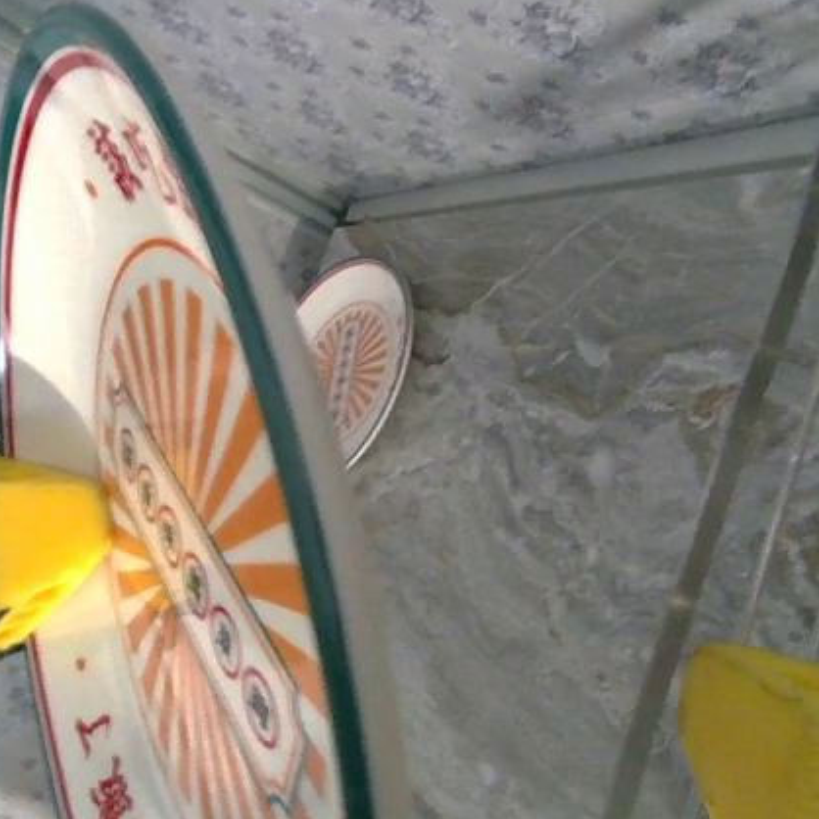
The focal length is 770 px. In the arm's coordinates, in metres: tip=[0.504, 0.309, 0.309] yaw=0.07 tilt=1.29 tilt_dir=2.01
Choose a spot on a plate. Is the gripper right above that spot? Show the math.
Plate: pixel (177, 514)
Going straight down, the gripper lands: right of the picture
Offset right in the picture ~ -0.037 m
Offset up in the picture ~ 0.041 m
Picture right, in the arm's axes = (cos(yaw), sin(yaw)) = (cos(0.07), sin(0.07)) = (0.998, 0.070)
Picture up, in the arm's axes = (-sin(yaw), cos(yaw)) = (-0.070, 0.998)
Move = offset right * picture right + offset up * picture up = -0.037 * (0.998, 0.070) + 0.041 * (-0.070, 0.998) = (-0.040, 0.038) m
Target = tip + move = (0.504, 0.309) + (-0.040, 0.038) = (0.464, 0.347) m
Length of the move = sqrt((-0.040)**2 + 0.038**2) = 0.055 m
Lined up (within 0.02 m)? 0.055 >= 0.02, so no
